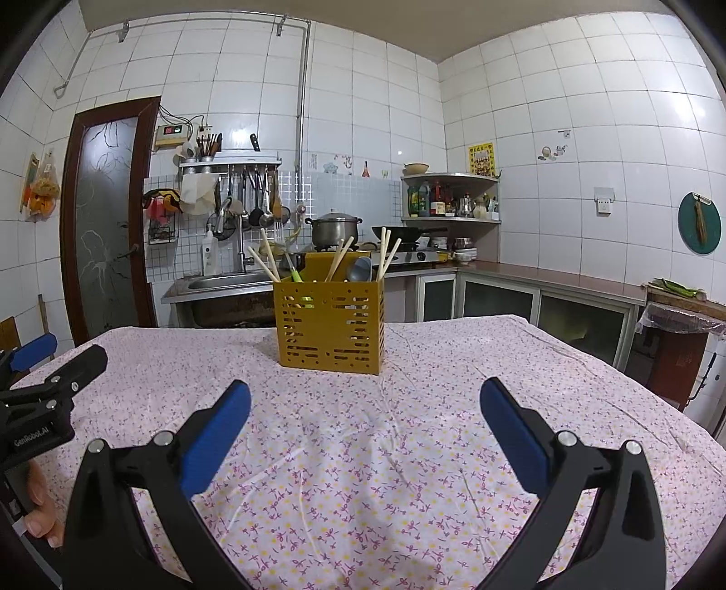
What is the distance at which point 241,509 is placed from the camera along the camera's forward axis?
151 mm

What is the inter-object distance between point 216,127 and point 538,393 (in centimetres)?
182.2

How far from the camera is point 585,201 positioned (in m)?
1.253

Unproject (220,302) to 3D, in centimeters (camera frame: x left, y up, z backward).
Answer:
(58.2, -1.8, -103.0)

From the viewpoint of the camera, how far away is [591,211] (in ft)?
4.040

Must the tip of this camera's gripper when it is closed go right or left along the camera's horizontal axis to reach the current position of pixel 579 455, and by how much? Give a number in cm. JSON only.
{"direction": "right", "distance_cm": 5.8}

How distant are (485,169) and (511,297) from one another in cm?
116.3

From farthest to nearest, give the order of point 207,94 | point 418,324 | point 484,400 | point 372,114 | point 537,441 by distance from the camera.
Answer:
point 372,114 → point 207,94 → point 418,324 → point 484,400 → point 537,441

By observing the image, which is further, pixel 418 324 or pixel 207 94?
pixel 207 94

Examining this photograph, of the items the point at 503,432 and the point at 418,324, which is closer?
the point at 503,432

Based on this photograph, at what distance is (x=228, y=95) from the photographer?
1.219 m

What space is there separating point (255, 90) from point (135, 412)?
1.831 metres

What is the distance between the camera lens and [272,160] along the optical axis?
1.435m

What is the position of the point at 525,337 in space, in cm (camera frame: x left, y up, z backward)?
(-31.1, -7.6, -47.3)

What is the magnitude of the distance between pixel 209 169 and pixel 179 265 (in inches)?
21.88

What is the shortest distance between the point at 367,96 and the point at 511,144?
3.685 ft

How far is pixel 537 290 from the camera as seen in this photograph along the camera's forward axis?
1156 millimetres

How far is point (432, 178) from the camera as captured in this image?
1.862 m

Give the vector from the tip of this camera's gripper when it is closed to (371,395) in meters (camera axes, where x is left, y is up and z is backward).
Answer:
(-0.009, -0.082, -0.198)

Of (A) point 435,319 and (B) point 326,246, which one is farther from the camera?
(A) point 435,319

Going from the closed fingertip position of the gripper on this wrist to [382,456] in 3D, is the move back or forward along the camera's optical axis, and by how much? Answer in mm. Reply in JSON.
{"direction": "forward", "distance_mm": 92}

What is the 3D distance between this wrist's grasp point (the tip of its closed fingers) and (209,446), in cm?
7.8

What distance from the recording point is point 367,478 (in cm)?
19.4

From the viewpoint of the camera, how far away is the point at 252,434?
24.5cm

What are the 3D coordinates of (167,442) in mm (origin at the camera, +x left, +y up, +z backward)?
(57, -42, -58)

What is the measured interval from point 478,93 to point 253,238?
2.094 meters

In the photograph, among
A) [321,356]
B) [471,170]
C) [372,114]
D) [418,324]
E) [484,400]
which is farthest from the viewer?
[471,170]
